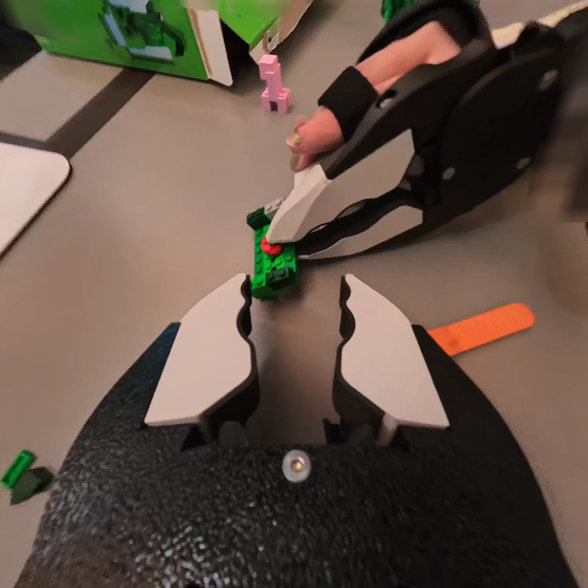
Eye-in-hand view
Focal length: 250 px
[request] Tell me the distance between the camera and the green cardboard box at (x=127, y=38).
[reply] 0.266 m
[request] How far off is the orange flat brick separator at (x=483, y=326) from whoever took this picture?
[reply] 0.143 m
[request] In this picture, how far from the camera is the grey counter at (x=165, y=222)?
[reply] 0.200 m
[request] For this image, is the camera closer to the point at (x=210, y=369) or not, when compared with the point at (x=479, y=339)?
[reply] yes
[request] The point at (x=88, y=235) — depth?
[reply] 0.200 m
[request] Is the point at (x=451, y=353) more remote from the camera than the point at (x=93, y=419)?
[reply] yes
